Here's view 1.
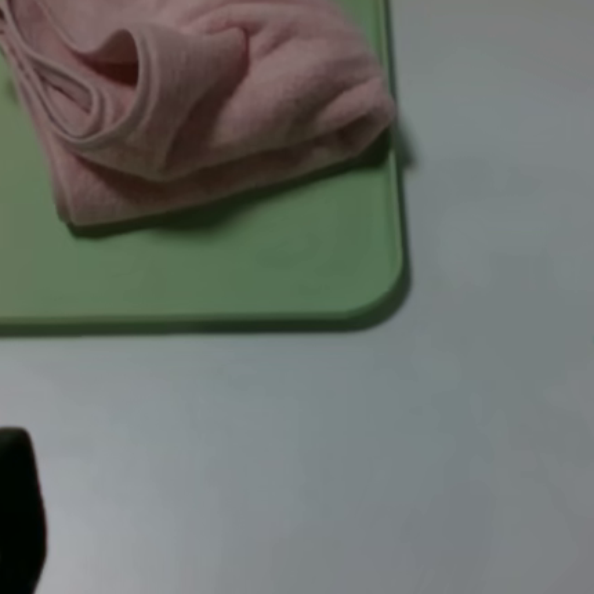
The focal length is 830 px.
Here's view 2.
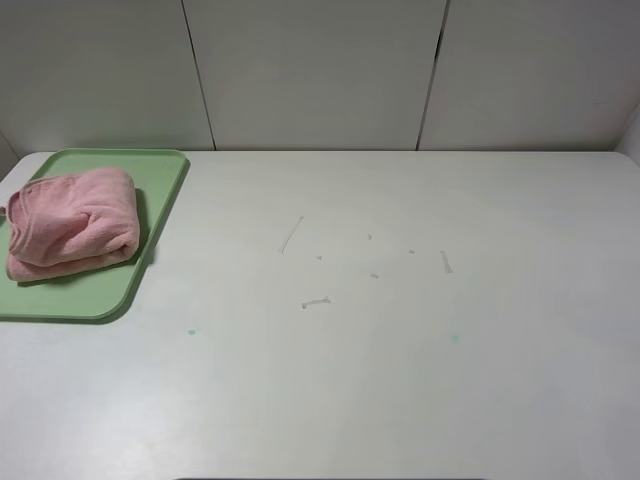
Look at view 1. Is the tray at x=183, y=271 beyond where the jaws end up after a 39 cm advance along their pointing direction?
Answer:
Nope.
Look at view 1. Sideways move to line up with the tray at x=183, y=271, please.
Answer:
Left 8.9 cm.
